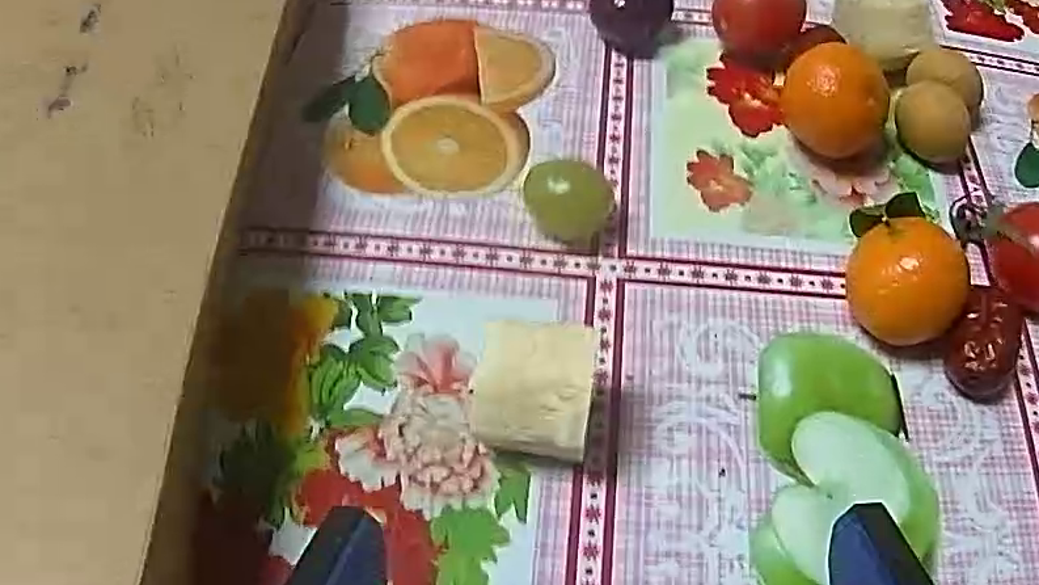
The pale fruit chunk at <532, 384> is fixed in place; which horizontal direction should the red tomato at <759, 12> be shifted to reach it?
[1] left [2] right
[1]
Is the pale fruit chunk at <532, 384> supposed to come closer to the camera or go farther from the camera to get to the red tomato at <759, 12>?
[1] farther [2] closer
[1]
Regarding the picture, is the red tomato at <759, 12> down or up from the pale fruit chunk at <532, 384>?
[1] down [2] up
[2]
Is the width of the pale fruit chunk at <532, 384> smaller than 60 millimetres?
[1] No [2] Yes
[2]
